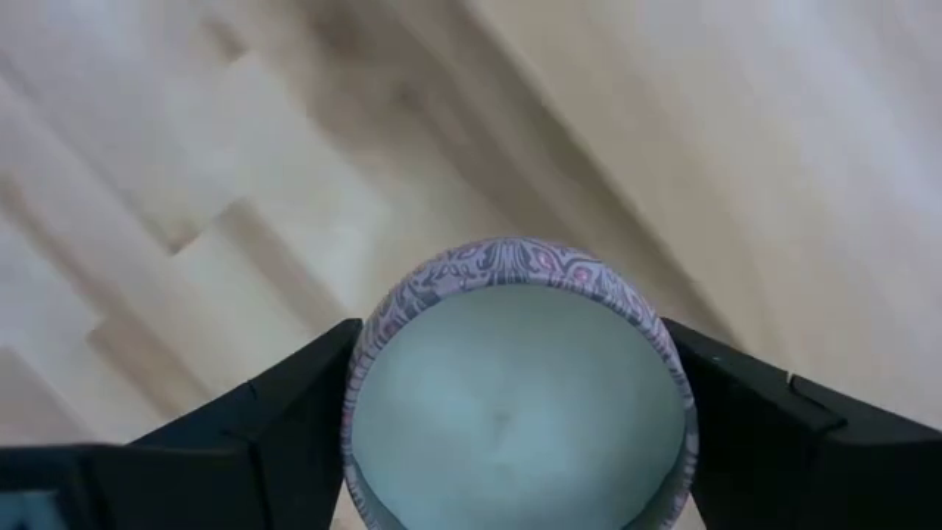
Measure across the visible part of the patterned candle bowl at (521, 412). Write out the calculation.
Physical size ≈ 5.7 cm
Opposite edges: (348, 384), (688, 384)
Size in the image = 688 - 348 = 340 px
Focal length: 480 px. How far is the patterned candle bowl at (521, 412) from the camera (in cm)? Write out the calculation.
Distance = focal length * physical size / size in the image = 480 * 5.7 / 340 = 8.0 cm
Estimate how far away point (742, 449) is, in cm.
7.3
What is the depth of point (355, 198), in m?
0.215
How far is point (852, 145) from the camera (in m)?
0.213
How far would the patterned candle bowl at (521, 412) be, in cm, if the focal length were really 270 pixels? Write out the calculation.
Distance = focal length * physical size / size in the image = 270 * 5.7 / 340 = 4.5 cm
